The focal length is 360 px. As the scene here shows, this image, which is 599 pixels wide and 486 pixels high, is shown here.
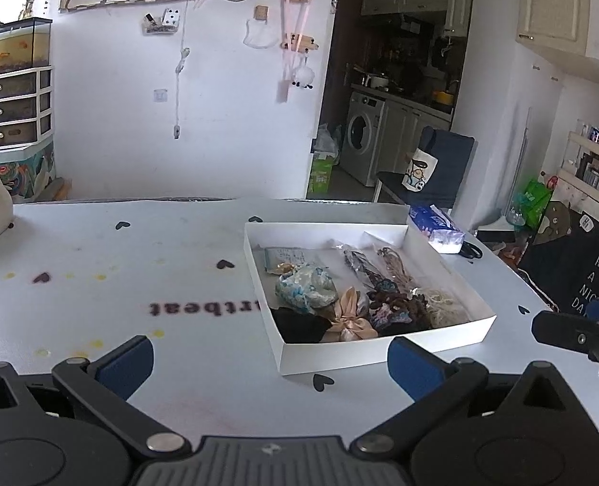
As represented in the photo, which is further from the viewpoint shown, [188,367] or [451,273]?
[451,273]

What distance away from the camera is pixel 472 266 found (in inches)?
26.38

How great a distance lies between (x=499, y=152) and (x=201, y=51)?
164.1 cm

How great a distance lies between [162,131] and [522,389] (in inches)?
59.08

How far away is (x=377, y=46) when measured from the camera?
131.44 inches

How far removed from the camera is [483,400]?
3.27 inches

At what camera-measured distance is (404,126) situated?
258.7cm

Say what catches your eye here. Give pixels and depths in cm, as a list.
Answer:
- desk (104,290): 43.9 cm

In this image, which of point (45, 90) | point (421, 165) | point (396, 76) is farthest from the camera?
point (396, 76)

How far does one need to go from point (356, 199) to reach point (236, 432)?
271.4 centimetres

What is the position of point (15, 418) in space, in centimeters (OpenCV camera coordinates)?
(-6.0, 3.7, 5.1)

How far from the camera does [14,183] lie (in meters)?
0.943

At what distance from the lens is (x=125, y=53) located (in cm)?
112.6

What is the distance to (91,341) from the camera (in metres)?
0.356

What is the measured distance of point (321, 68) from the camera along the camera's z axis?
1.384m

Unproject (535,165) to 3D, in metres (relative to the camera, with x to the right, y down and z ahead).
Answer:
(1.510, -0.503, 1.869)

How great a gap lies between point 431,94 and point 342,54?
1.085 metres

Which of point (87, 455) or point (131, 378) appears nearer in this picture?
point (87, 455)
